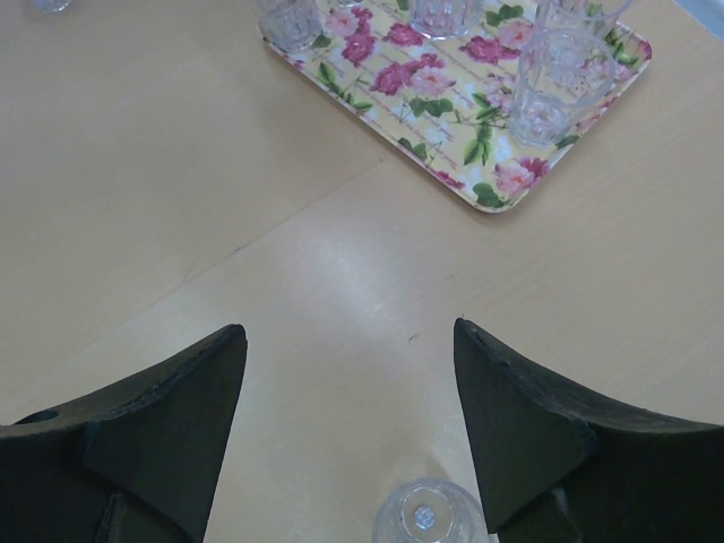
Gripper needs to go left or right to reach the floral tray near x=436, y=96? Right
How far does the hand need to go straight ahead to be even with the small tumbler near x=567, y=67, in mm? 294 mm
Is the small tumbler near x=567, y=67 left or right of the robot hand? Right
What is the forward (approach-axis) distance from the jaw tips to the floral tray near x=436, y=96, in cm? 28.4 cm
